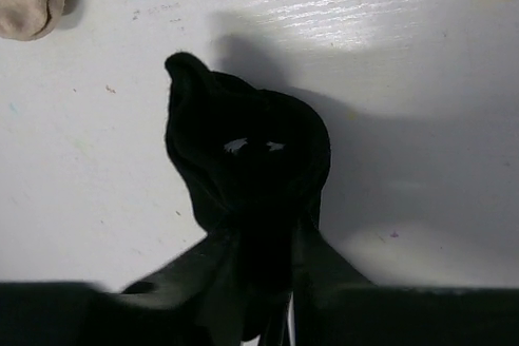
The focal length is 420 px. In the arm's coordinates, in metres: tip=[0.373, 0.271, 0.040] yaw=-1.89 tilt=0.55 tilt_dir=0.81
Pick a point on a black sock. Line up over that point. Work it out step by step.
Black sock: pixel (246, 157)
Where the gripper would land: (305, 171)
Offset right in the picture ≈ -0.008 m
Offset up in the picture ≈ 0.024 m
Picture right, in the arm's axes = (cos(yaw), sin(yaw)) = (cos(-1.89), sin(-1.89)) = (-0.314, -0.949)
Picture up, in the arm's axes = (-sin(yaw), cos(yaw)) = (0.949, -0.314)
Move = offset right × picture right + offset up × picture up = -0.008 × (-0.314, -0.949) + 0.024 × (0.949, -0.314) = (0.025, 0.000) m
New position = tip + move = (0.373, 0.271) + (0.025, 0.000) = (0.398, 0.271) m
Distance to move = √(0.025² + 0.000²) = 0.025 m
Lined up to begin with (within 0.02 m)? 0.025 ≥ 0.02, so no
